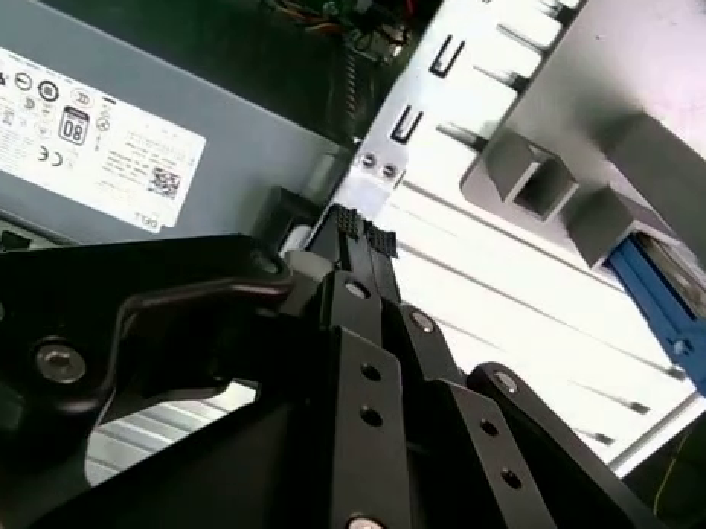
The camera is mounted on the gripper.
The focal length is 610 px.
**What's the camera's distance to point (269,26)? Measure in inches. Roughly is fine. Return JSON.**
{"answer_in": 11}

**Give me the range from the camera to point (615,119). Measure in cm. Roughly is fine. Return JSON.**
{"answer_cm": 35}

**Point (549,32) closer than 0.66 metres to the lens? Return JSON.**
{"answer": true}

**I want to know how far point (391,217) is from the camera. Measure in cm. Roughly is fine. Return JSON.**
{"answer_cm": 39}

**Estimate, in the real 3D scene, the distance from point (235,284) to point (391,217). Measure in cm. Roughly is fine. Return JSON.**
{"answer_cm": 30}

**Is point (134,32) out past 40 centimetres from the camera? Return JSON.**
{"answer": false}

